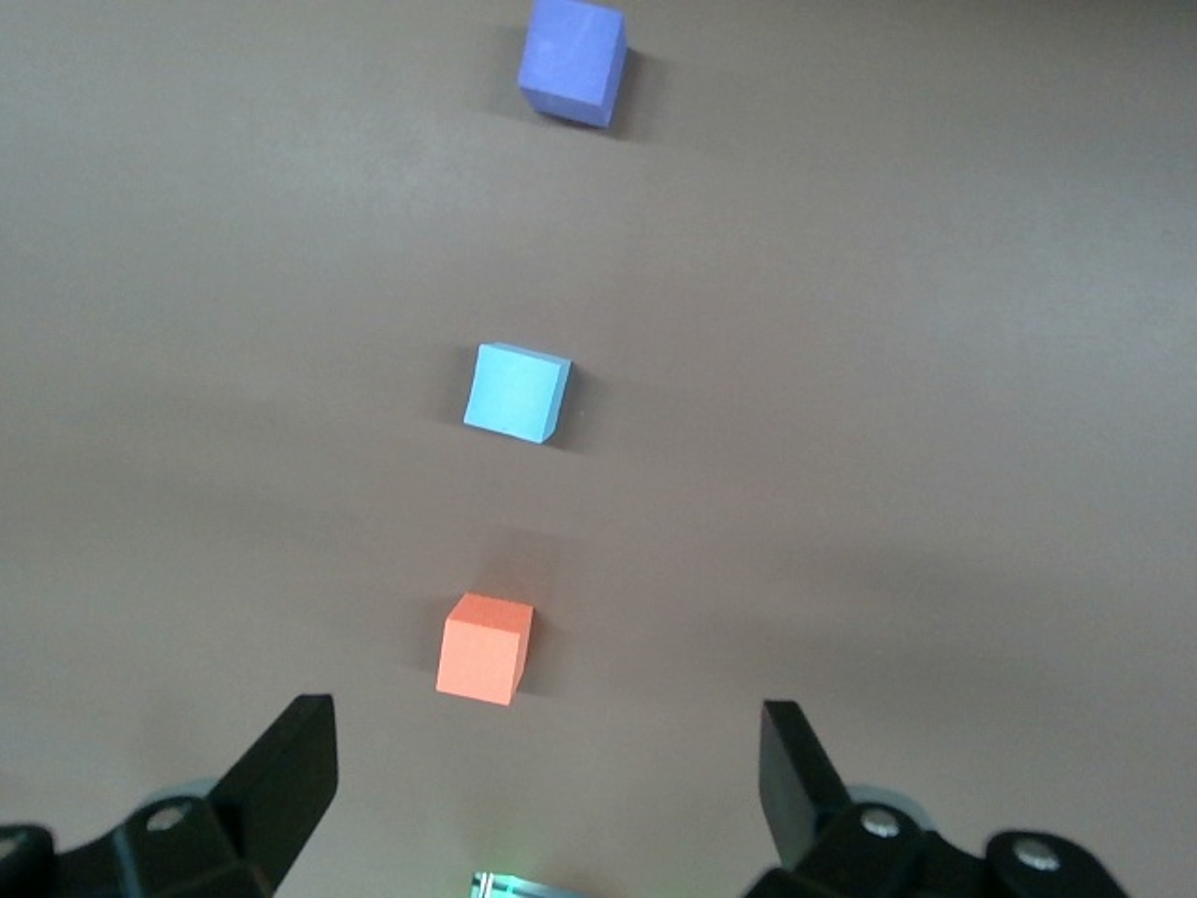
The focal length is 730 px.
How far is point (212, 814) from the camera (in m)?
0.113
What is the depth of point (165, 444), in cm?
62.2
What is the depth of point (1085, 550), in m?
0.578
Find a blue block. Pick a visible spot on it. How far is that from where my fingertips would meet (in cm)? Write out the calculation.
Where the fingertips would meet: pixel (555, 715), depth ~ 16.4 cm
Blue block: pixel (517, 391), depth ~ 53.0 cm
Ahead = object depth - fingertip depth = 53.0 - 16.4 = 36.6 cm
Right of the fingertips ~ -5.2 cm
Down from the fingertips ~ -10.4 cm
Total distance = sqrt(ahead**2 + right**2 + down**2) = sqrt(36.6**2 + (-5.2)**2 + (-10.4)**2) = 38.4 cm
